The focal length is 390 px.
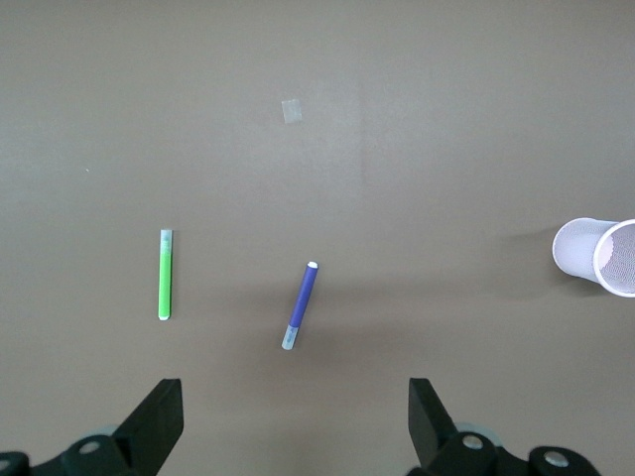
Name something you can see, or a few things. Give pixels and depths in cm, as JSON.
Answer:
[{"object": "purple pen", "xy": [301, 307], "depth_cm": 54.6}]

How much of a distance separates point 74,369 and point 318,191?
462 millimetres

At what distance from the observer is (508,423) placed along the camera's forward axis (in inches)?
22.09

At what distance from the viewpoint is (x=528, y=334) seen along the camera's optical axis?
0.55 meters

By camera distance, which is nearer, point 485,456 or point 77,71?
point 485,456

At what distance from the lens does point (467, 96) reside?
0.51m

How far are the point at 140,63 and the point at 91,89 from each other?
79mm

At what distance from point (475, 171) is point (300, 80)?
0.27 metres

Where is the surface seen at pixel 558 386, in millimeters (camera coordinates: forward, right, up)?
(552, 344, -209)

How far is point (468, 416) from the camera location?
22.13 inches

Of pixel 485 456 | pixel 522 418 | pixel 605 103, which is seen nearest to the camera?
pixel 485 456

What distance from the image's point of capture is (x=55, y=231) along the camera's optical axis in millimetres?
560

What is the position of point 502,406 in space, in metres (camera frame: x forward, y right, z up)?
(0.558, 0.266, -0.240)

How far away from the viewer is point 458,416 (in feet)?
1.85

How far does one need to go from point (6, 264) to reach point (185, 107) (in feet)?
1.18

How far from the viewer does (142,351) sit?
0.58 m

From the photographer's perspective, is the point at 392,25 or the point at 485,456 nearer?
the point at 485,456

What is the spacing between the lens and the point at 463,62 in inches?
19.88
